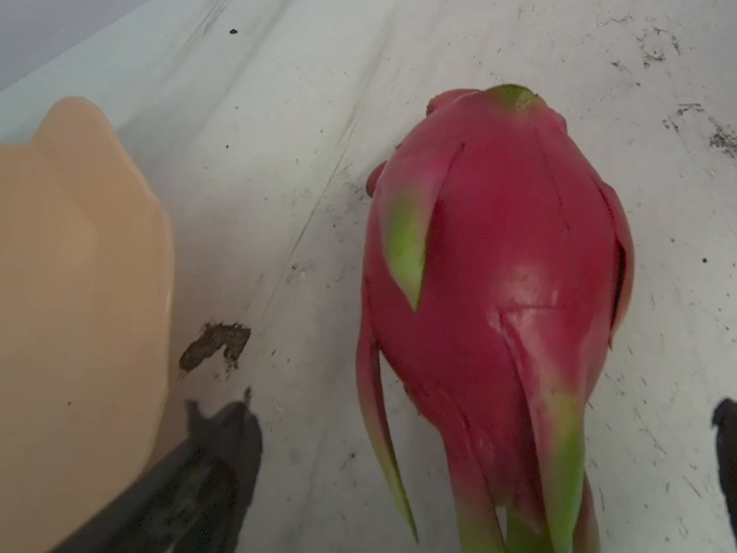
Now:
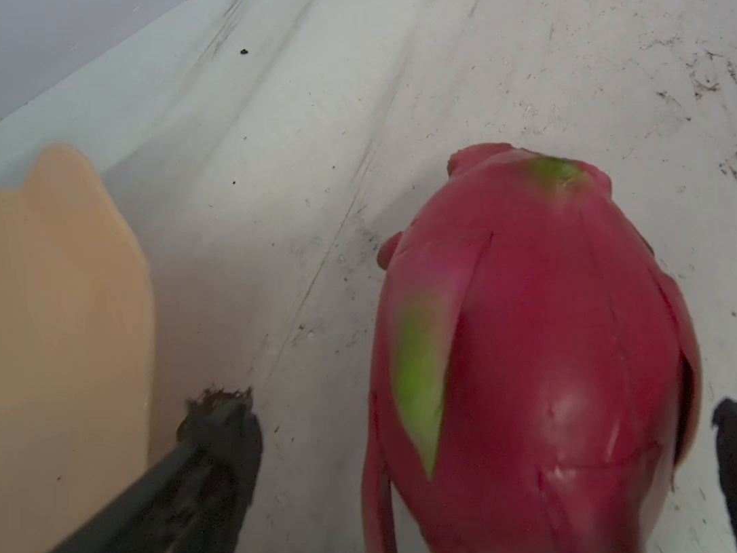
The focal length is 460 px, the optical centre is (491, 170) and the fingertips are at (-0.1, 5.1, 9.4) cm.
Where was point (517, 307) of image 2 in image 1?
[483, 194]
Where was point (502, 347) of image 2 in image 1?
[471, 223]
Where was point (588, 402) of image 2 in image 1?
[539, 262]
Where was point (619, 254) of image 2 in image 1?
[567, 160]
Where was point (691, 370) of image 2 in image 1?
[625, 253]
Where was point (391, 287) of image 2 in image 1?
[380, 191]
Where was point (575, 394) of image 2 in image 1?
[529, 256]
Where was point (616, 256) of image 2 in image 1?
[564, 162]
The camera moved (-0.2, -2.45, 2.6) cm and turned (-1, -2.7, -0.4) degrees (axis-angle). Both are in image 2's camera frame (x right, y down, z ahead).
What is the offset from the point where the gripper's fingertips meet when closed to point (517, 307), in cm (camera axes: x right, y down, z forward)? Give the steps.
Same point in image 1: (483, 194)
Lens distortion: small
Without the rotation = (483, 194) rotated by (1, 2.7, 0.4) degrees = (505, 186)
Parallax in y = 186 - 307 = -121 px
Pixels from centre = 186 - 170 = 16 px
Depth = (focal length * move down - pixels from centre * move ahead) / parallax = (460 * (-2.45) - 16 * 2.6) / (-121) = (-1127 - 41.6) / (-121) = -1168.6 / (-121) = 9.7 cm
Right of the camera: about 0.6 cm
Down from the camera: about 2.7 cm
Offset = (right, down, depth) - fingertips = (0.6, 2.7, 9.7) - (-0.1, 5.1, 9.4) = (0.7, -2.4, 0.3) cm
Between the fingers? no
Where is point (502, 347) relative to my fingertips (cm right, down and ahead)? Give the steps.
Same point in image 1: (471, 223)
Lens distortion: small
Without the rotation = (471, 223) rotated by (1, 2.7, 0.4) degrees = (492, 215)
Parallax in y = 215 - 347 = -132 px
Pixels from centre = 215 - 170 = 45 px
Depth = (focal length * move down - pixels from centre * move ahead) / parallax = (460 * (-2.45) - 45 * 2.6) / (-132) = (-1127 - 117) / (-132) = -1244 / (-132) = 9.4 cm
Right of the camera: about 0.2 cm
Down from the camera: about 3.4 cm
Offset = (right, down, depth) - fingertips = (0.2, 3.4, 9.4) - (-0.1, 5.1, 9.4) = (0.3, -1.7, 0.0) cm
Between the fingers? maybe
